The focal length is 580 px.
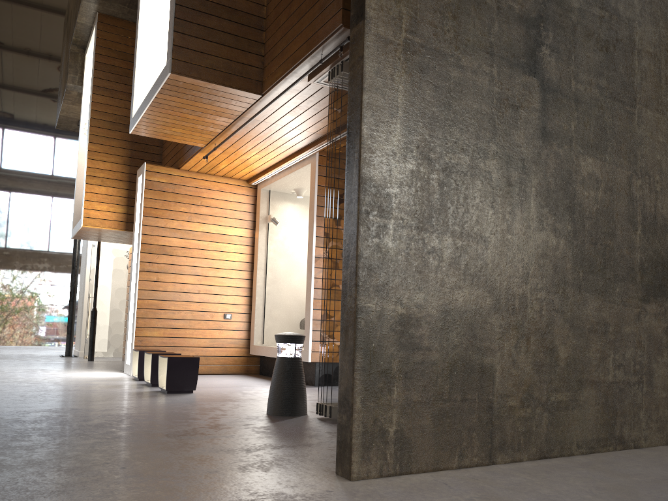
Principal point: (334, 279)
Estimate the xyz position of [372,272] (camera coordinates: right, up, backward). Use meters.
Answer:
(0.20, 0.04, -2.91)

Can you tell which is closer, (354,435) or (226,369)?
(354,435)

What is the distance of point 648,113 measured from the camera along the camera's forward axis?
4169 mm

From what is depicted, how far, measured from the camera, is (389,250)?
2962 millimetres

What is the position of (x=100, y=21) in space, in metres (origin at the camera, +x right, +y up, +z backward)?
(-3.79, 4.19, -9.38)

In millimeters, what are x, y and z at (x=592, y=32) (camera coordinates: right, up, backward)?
(1743, 1670, -3904)

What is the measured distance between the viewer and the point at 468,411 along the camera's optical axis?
3.16m

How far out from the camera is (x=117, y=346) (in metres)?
12.3

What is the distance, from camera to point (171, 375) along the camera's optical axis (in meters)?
6.11

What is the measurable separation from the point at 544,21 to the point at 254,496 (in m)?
3.29

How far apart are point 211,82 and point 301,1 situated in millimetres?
1147

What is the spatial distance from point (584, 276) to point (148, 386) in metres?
5.05

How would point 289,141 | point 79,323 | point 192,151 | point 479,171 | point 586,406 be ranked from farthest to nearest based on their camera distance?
point 79,323
point 192,151
point 289,141
point 586,406
point 479,171

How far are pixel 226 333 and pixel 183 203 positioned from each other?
2.07m

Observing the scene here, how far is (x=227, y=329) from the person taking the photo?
889cm

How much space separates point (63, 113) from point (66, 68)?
4.33 feet

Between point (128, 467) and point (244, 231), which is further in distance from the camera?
point (244, 231)

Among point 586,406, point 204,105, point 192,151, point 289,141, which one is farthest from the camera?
point 192,151

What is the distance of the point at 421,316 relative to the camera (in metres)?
3.04

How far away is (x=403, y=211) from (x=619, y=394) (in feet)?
6.68

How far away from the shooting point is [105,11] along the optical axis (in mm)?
9345

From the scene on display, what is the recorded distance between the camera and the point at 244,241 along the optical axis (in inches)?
359
